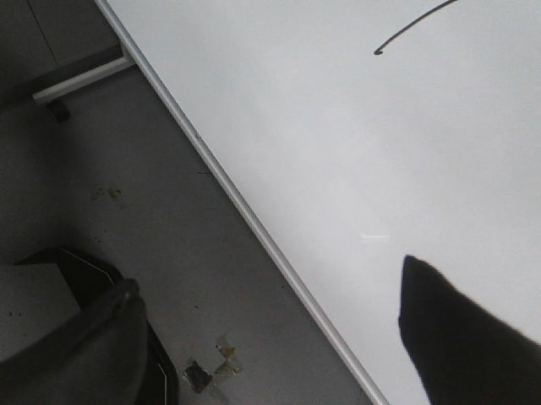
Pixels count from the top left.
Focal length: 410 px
Operator: Checking: how far is the stem seen at (406, 29) from my camera right now? In cm, please.
Robot: 33.9
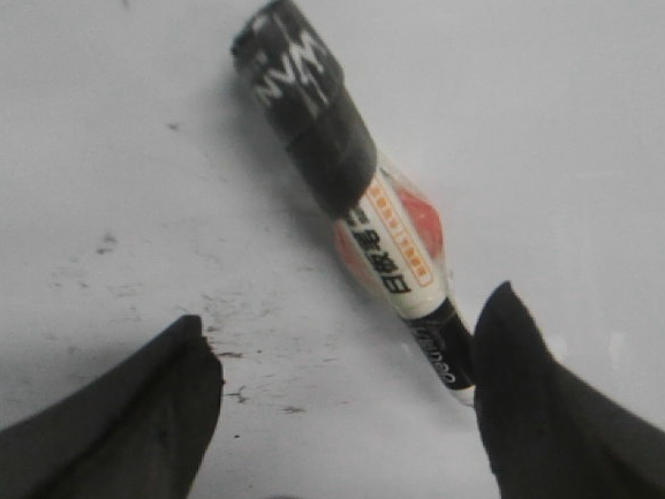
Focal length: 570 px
Operator: Checking: how far is the capped marker seen at (353, 197) from my camera right now? In cm, please.
Robot: 13.3
